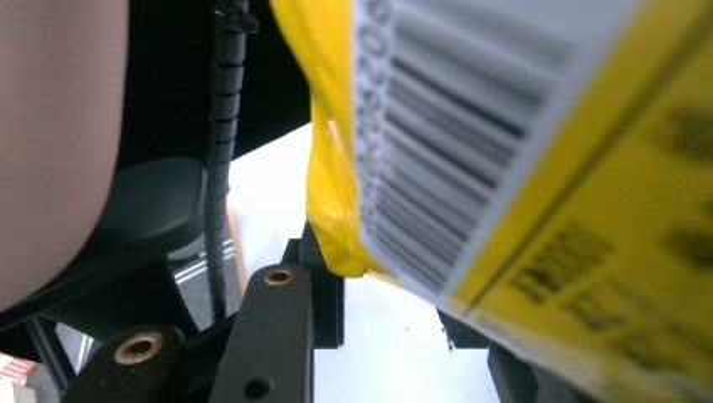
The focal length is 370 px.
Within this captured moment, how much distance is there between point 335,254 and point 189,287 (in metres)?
1.185

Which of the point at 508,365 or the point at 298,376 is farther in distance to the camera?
the point at 508,365

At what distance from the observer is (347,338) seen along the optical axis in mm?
206

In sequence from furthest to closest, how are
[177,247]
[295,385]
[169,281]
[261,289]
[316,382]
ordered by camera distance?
[169,281] → [177,247] → [316,382] → [261,289] → [295,385]

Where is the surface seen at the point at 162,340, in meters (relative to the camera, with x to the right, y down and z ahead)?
(-0.035, 0.025, 0.065)

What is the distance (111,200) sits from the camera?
0.241 m

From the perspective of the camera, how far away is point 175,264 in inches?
47.66

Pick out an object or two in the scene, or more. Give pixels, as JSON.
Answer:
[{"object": "bag", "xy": [522, 168]}]

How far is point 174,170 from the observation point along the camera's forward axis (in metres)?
0.259

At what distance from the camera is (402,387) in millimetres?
181

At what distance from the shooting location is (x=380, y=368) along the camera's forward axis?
0.622 feet

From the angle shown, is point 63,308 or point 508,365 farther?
point 63,308

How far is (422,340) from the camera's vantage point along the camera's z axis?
0.192 m

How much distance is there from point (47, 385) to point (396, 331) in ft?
4.351

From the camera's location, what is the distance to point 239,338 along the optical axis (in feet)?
0.202

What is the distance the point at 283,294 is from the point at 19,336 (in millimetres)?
1330

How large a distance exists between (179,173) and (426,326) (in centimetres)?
19.3

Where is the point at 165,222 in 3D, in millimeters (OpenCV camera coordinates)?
(-116, 13, 222)
